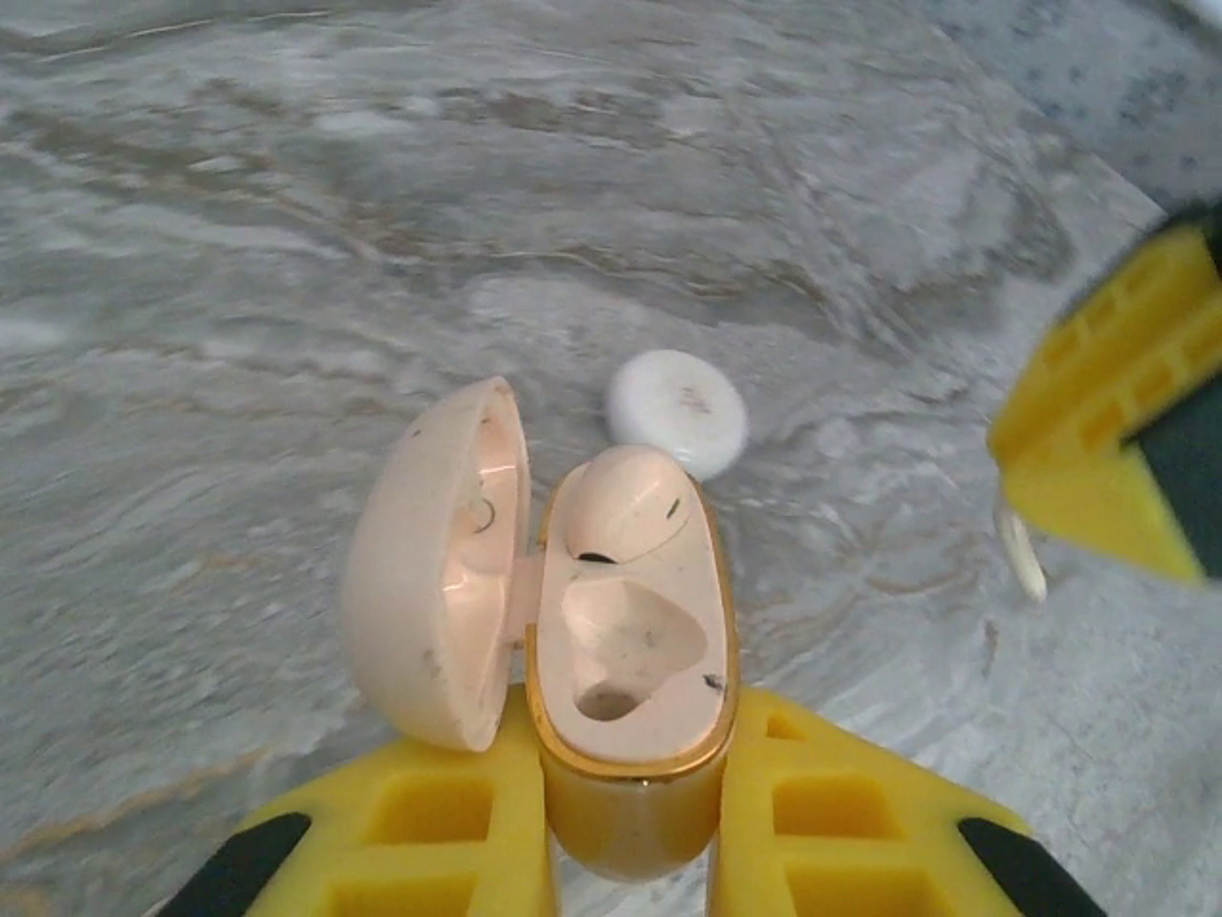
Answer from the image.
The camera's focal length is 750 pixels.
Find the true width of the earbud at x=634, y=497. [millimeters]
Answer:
14 millimeters.
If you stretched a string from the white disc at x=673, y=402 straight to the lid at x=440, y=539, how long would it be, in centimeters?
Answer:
19 centimeters.
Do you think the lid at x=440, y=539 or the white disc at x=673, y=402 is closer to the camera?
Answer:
The lid.
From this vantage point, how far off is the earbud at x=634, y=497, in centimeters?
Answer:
8 centimeters.
